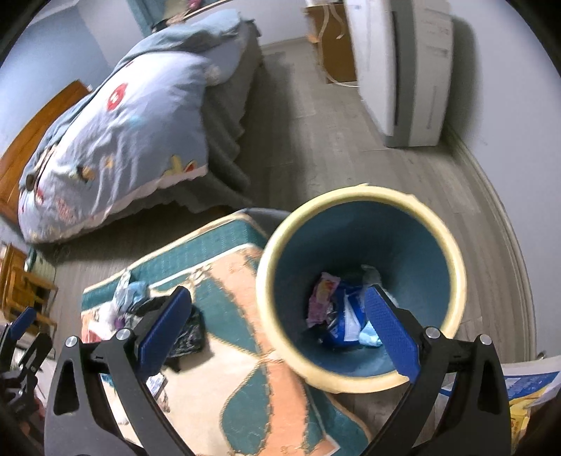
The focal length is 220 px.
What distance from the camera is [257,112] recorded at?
989 millimetres

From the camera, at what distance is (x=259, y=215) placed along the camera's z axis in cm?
39.6

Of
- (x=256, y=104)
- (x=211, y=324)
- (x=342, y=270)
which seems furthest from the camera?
(x=256, y=104)

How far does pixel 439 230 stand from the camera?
0.718 ft

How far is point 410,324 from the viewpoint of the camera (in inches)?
2.76

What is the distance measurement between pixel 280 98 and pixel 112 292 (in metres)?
1.153

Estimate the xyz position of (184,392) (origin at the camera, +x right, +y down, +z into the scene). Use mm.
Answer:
(-135, 237, 226)

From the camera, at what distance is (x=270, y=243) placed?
27.3 cm

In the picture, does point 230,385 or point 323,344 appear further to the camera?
point 323,344

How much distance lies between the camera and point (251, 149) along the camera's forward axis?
828mm

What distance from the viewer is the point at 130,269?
36.0cm

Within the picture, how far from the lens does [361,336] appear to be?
362 millimetres

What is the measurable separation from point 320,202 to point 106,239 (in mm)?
1074

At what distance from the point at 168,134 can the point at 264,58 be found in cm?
209.8

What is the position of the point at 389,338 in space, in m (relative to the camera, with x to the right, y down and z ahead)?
(0.049, 0.048, 0.078)

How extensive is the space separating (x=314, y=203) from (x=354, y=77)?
1113mm

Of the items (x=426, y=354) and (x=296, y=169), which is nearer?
(x=426, y=354)
